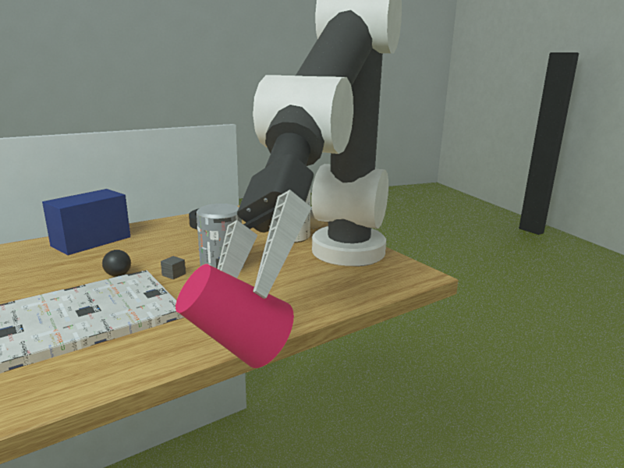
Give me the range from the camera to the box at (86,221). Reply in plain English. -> 888 mm or so.
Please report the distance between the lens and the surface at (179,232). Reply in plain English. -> Approximately 1001 mm.
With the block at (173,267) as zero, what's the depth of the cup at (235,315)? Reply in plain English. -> Approximately -315 mm.
